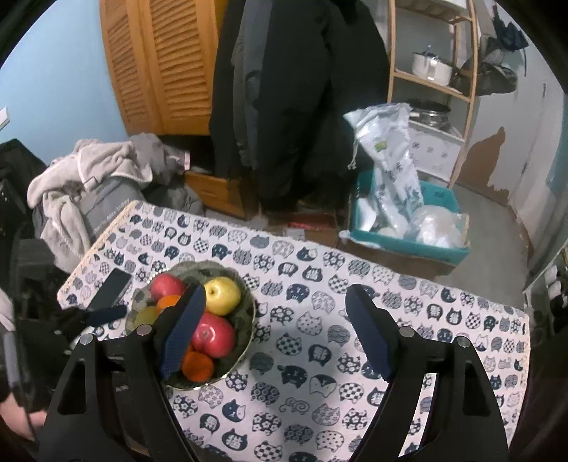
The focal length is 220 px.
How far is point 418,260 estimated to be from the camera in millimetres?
478

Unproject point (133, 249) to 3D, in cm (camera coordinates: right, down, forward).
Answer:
(-36.0, 5.0, 47.6)

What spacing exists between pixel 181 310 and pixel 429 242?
576 millimetres

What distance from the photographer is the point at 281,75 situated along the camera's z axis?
42.3cm

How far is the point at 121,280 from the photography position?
0.412m

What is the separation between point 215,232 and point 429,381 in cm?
53.2

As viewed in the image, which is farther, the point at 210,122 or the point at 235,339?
the point at 210,122

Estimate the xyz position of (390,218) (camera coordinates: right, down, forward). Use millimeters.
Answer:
(303, -32, 516)

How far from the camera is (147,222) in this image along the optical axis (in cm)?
53.5

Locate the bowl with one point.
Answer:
[249,320]

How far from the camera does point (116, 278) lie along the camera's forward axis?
415mm

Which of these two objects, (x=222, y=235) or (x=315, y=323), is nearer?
(x=315, y=323)

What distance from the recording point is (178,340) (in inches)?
3.13

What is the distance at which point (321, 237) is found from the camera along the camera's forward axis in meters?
0.750

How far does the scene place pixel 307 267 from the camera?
1.298ft

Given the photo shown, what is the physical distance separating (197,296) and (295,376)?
9.98 inches

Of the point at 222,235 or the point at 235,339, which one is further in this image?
the point at 222,235

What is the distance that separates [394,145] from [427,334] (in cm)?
46.8
